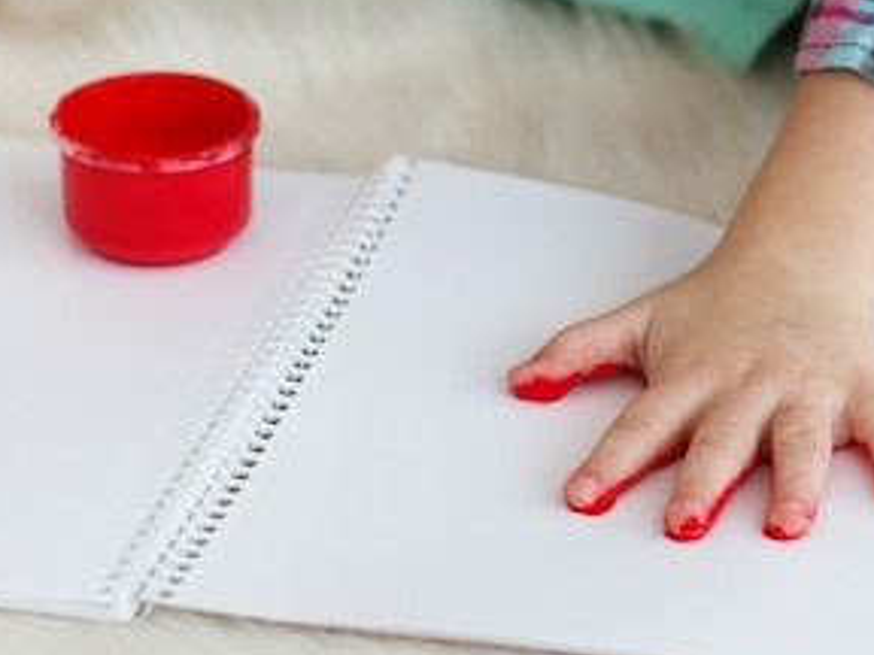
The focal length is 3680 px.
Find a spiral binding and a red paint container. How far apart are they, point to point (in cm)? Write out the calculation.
Spiral binding: at (256, 407), depth ≈ 104.8 cm
Red paint container: at (156, 165), depth ≈ 109.1 cm
Difference in the image plane ≈ 8.0 cm
Depth difference = 109.1 - 104.8 = 4.3 cm
Total distance = sqrt(difference in the image plane^2 + depth difference^2) = sqrt(8.0^2 + 4.3^2) = 9.1 cm
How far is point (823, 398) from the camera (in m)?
1.045
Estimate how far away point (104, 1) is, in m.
1.256
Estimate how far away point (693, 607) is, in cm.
98.6
